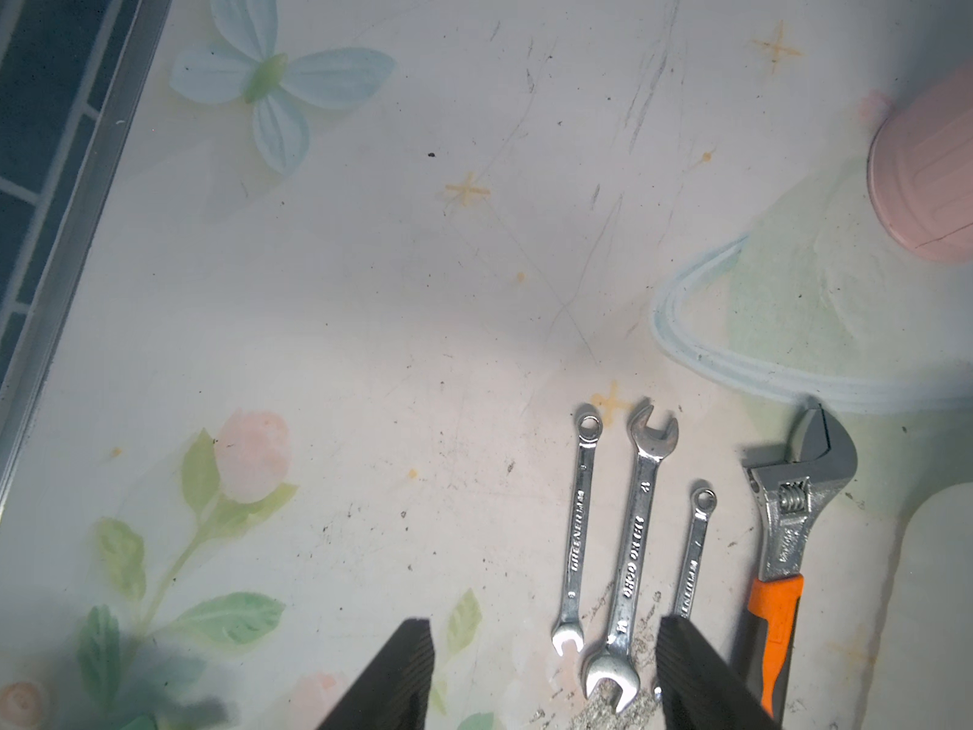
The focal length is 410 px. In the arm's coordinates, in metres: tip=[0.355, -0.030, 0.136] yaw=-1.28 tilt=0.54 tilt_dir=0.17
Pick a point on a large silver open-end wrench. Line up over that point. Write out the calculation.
Large silver open-end wrench: pixel (611, 665)
Going straight down, the gripper lands at: (529, 499)
Gap right in the image ≈ 0.044 m
Gap up in the image ≈ -0.080 m
Image right, in the arm's axes = (cos(yaw), sin(yaw)) = (cos(-1.28), sin(-1.28)) = (0.287, -0.958)
Image up, in the arm's axes = (-sin(yaw), cos(yaw)) = (0.958, 0.287)
Move = gap right × image right + gap up × image up = 0.044 × (0.287, -0.958) + (-0.080) × (0.958, 0.287) = (-0.064, -0.065) m
Target = tip + move = (0.355, -0.030) + (-0.064, -0.065) = (0.291, -0.095) m
Length of the move = √((-0.064)² + (-0.065)²) = 0.091 m
Lined up before the move (within 0.02 m)? 0.091 ≥ 0.02, so no
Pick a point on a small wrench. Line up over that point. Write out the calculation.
Small wrench: pixel (566, 632)
Going straight down, the gripper lands at: (529, 499)
Gap right in the image ≈ 0.020 m
Gap up in the image ≈ -0.066 m
Image right, in the arm's axes = (cos(yaw), sin(yaw)) = (cos(-1.28), sin(-1.28)) = (0.287, -0.958)
Image up, in the arm's axes = (-sin(yaw), cos(yaw)) = (0.958, 0.287)
Move = gap right × image right + gap up × image up = 0.020 × (0.287, -0.958) + (-0.066) × (0.958, 0.287) = (-0.057, -0.038) m
Target = tip + move = (0.355, -0.030) + (-0.057, -0.038) = (0.298, -0.068) m
Length of the move = √((-0.057)² + (-0.038)²) = 0.069 m
Lined up before the move (within 0.02 m)? 0.069 ≥ 0.02, so no
